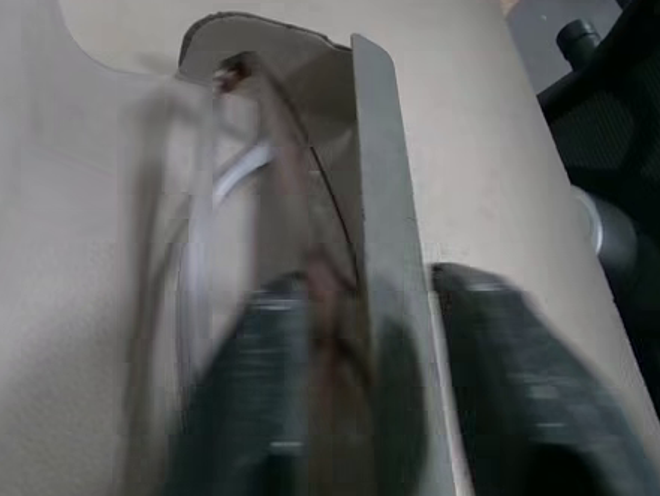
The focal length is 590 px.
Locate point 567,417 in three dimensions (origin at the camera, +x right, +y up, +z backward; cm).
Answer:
(2.6, -1.8, -6.5)

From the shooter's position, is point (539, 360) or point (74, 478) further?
point (74, 478)

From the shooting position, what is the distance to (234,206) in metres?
0.138

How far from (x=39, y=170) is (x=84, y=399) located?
0.050 m

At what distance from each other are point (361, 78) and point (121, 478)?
0.091 meters

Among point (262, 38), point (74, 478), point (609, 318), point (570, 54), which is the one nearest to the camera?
point (74, 478)

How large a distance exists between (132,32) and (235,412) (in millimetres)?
122

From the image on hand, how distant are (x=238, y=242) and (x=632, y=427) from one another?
0.090 m

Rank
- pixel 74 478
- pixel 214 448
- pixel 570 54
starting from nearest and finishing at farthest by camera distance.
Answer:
pixel 214 448 → pixel 74 478 → pixel 570 54

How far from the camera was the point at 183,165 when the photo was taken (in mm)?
137

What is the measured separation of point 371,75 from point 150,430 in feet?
0.281

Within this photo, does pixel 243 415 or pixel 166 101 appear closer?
pixel 243 415

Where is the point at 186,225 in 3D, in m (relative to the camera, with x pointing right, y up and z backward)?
(-0.032, 0.005, -0.130)

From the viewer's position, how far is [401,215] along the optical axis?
11.1cm

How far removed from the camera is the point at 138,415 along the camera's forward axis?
108 mm

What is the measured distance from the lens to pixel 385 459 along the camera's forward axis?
0.254 ft

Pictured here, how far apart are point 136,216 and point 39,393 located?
0.041m

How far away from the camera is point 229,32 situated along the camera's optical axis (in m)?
0.134

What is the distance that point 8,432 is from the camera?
98 mm

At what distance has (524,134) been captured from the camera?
19.5 cm

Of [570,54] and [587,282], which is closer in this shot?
[587,282]

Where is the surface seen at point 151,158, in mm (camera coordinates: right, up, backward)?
(-41, 21, -135)

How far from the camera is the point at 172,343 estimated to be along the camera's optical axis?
4.59 inches
